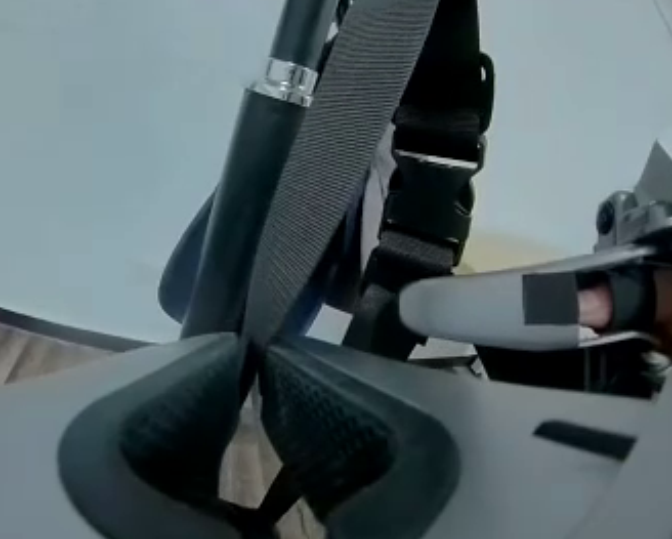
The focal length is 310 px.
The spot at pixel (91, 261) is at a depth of 74cm.
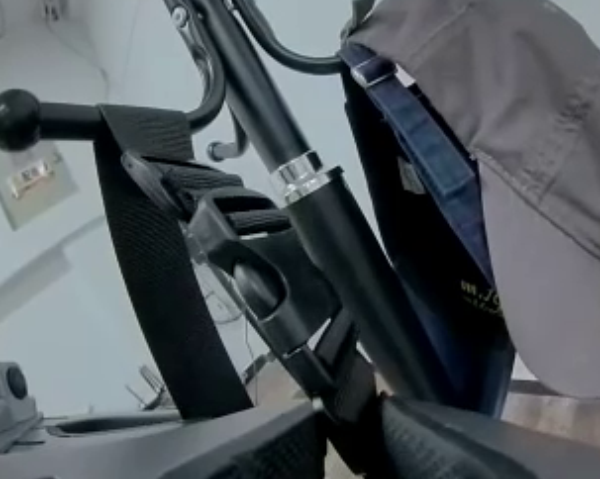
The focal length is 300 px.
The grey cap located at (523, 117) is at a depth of 11cm.
